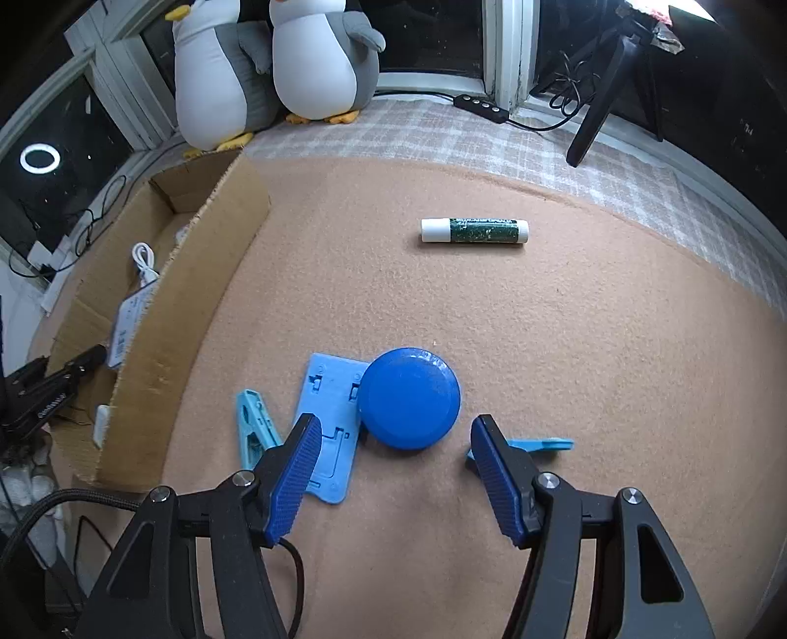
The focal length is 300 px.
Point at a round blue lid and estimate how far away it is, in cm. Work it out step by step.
Location: (408, 393)
Edge pixels: (363, 375), (454, 421)
Size in the image = √((454 - 363)² + (421 - 375)²) = 102 px
Physical size ≈ 4.9 cm
Depth = focal length × physical size / size in the image = 300 × 4.9 / 102 = 14.4 cm
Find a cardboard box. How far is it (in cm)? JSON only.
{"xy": [217, 193], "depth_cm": 15.8}
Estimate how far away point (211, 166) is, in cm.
19.7
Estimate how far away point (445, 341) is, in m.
0.17
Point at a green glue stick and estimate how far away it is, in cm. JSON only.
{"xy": [436, 229], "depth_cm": 18.2}
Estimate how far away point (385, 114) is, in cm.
28.3
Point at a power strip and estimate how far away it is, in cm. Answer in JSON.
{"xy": [482, 107], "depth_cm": 25.7}
